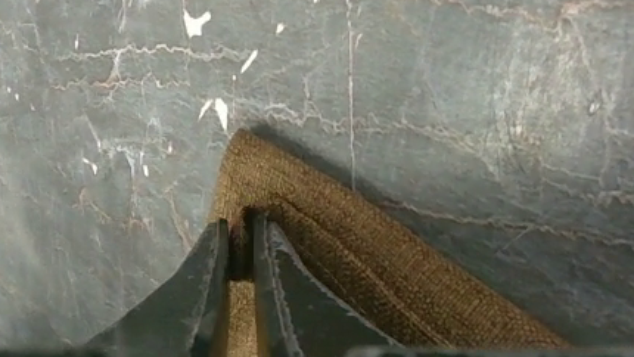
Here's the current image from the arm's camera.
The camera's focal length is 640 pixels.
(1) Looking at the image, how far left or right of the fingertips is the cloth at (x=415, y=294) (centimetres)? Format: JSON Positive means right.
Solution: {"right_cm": 3.5}
